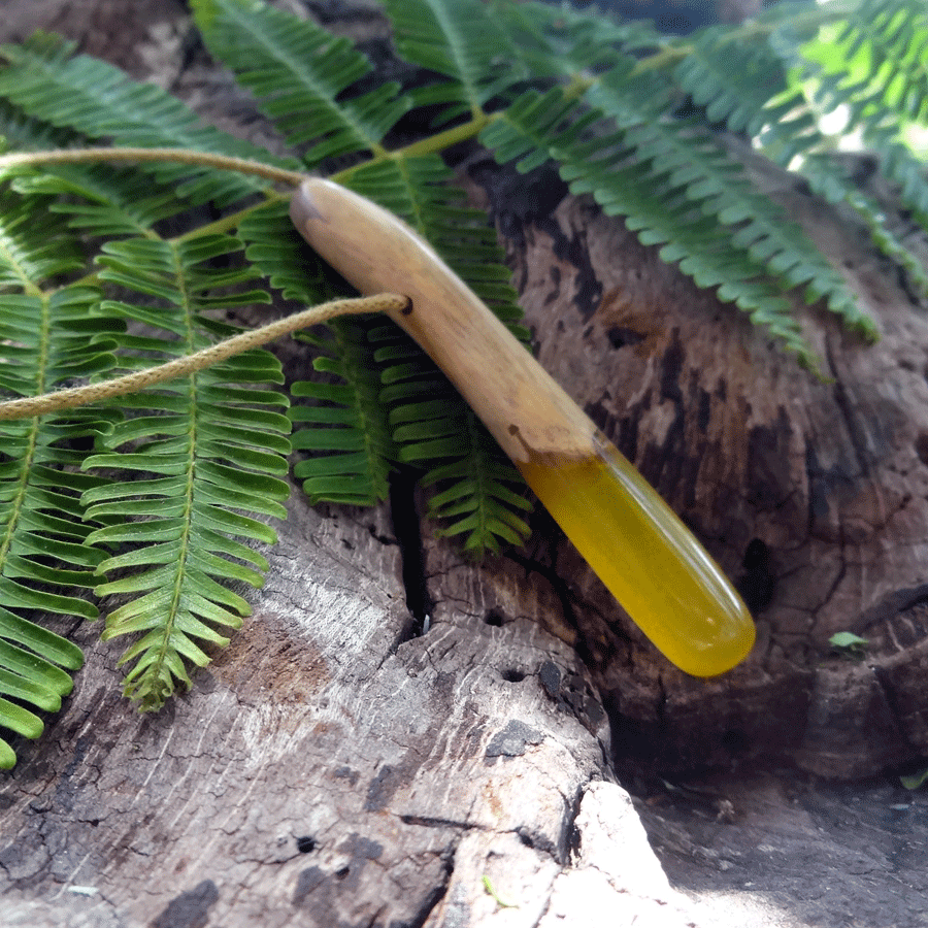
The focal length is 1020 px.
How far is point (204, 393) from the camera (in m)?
0.104
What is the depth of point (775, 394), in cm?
12.0
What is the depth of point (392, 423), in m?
0.110
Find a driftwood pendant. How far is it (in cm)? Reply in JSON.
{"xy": [541, 434], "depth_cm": 10.6}
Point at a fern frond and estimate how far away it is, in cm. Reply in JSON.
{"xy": [187, 466], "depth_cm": 9.9}
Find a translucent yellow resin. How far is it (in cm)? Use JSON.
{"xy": [648, 560], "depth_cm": 10.1}
